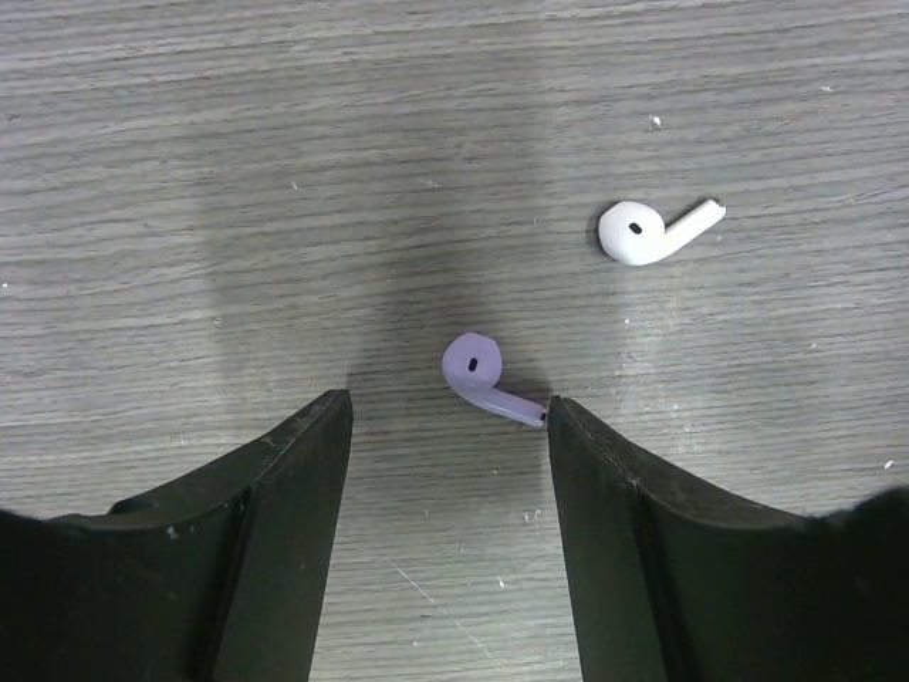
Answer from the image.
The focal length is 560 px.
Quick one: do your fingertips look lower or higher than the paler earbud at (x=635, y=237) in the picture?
In the picture, the fingertips appear lower than the paler earbud at (x=635, y=237).
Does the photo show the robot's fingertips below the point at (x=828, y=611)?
No.
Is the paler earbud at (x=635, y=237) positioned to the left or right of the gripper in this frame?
That's right.
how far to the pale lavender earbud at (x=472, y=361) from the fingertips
1.4 centimeters.
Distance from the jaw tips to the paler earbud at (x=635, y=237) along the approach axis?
2.5 centimeters.
